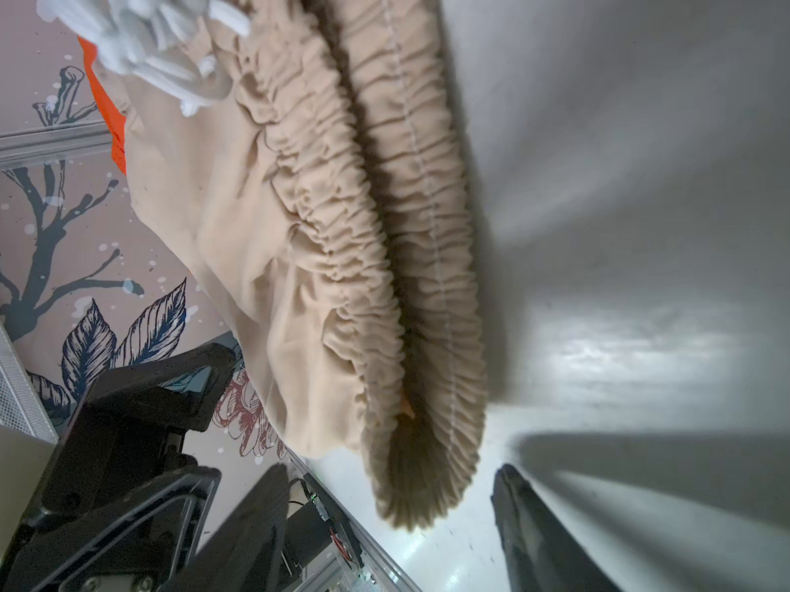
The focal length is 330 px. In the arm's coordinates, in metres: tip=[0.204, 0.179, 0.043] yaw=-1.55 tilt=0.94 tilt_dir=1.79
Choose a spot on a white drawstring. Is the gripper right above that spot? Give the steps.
White drawstring: pixel (138, 31)
Where the gripper would land: (389, 481)
Offset right in the image ≈ -0.089 m
Offset up in the image ≈ 0.097 m
Image right, in the arm's axes = (cos(yaw), sin(yaw)) = (cos(-1.55), sin(-1.55)) = (0.021, -1.000)
Image up, in the arm's axes = (-sin(yaw), cos(yaw)) = (1.000, 0.021)
Move = offset right × image right + offset up × image up = -0.089 × (0.021, -1.000) + 0.097 × (1.000, 0.021) = (0.095, 0.091) m
New position = tip + move = (0.204, 0.179) + (0.095, 0.091) = (0.299, 0.270) m
Distance to move = √(0.095² + 0.091²) = 0.132 m
Lined up (within 0.02 m)? 0.132 ≥ 0.02, so no
